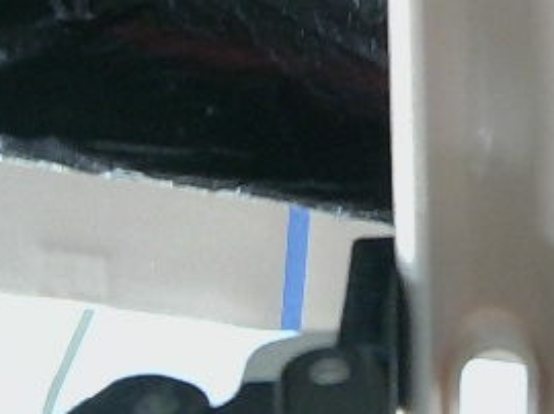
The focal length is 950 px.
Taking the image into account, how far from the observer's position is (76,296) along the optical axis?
0.47 m

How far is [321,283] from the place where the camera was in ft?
1.44

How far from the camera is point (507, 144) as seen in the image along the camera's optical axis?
5.07 inches

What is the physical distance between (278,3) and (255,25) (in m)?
0.01

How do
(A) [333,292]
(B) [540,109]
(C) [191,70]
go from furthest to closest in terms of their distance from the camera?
(A) [333,292] → (C) [191,70] → (B) [540,109]

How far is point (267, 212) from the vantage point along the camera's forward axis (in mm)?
428

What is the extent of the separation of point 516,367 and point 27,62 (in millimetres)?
249

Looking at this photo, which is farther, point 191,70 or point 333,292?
point 333,292

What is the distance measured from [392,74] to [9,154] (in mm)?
217

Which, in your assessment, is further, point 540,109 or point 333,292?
point 333,292

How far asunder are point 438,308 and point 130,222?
0.32 m

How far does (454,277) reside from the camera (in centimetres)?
13.5

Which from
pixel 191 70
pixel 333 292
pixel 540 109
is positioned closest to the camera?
pixel 540 109

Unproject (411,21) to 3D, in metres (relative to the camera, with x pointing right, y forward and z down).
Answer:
(0.018, 0.129, -0.026)

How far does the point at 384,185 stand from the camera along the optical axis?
330mm

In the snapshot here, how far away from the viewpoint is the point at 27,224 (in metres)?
0.45

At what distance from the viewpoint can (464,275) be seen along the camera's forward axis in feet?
0.44

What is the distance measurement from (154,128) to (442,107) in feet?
0.70

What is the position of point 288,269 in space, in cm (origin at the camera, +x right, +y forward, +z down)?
(0.6, 43.9, 2.8)

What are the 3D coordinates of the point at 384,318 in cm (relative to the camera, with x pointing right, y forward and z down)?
(1.4, 12.7, 1.5)

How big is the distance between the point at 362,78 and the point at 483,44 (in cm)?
22.5

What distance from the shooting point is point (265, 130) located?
339 millimetres
